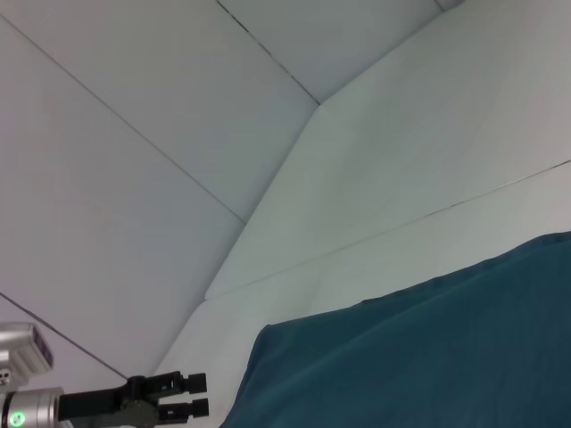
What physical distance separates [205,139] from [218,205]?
14.0 cm

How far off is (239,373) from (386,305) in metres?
0.255

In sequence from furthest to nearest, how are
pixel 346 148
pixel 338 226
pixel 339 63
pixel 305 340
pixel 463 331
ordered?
1. pixel 339 63
2. pixel 346 148
3. pixel 338 226
4. pixel 305 340
5. pixel 463 331

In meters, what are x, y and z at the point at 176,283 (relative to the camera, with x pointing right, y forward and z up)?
(-0.216, 1.019, -0.128)

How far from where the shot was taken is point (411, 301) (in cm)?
48.3

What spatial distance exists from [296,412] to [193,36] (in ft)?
2.879

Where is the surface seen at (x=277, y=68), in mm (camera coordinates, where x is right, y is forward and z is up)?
(-32, 1248, 341)

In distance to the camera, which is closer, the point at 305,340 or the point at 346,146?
the point at 305,340

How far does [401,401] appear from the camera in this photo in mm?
408

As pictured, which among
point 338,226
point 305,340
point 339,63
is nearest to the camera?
point 305,340

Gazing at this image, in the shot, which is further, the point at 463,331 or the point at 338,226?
the point at 338,226

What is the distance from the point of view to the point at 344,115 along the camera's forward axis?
1.088 m

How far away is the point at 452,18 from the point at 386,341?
2.334ft

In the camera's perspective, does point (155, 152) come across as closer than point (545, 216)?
No

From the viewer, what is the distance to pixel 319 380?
49.7 cm

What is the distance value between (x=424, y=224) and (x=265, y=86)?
748mm

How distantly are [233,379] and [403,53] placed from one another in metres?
0.713

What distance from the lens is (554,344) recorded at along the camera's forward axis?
338mm

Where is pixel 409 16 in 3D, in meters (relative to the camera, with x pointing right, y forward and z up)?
(0.229, 1.056, 0.387)

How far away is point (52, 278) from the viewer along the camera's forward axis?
90.5 centimetres

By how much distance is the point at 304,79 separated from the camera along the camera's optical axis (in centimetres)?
126.0

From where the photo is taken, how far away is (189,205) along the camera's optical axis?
1069mm

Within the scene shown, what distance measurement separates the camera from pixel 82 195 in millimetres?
959
